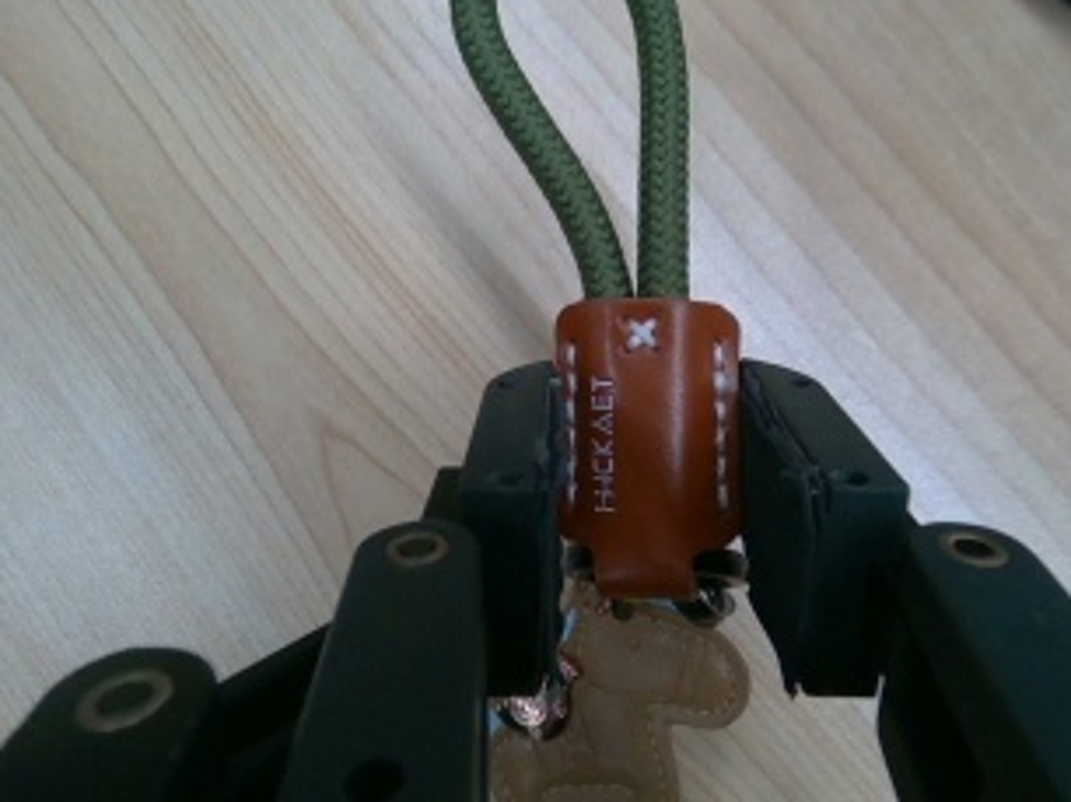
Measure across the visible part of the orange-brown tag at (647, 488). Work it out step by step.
Real span ≈ 3.6 cm
Edge pixels: (647, 299), (647, 597)
Span in pixels = 597 - 299 = 298 px
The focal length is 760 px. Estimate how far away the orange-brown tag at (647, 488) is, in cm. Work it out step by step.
Depth = focal length · real span / span in pixels = 760 · 3.6 / 298 = 9.2 cm
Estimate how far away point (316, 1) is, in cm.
16.9
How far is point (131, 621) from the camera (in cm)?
15.2
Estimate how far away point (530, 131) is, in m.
0.10
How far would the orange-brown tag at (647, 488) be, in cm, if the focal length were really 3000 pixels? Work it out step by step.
Depth = focal length · real span / span in pixels = 3000 · 3.6 / 298 = 36.2 cm
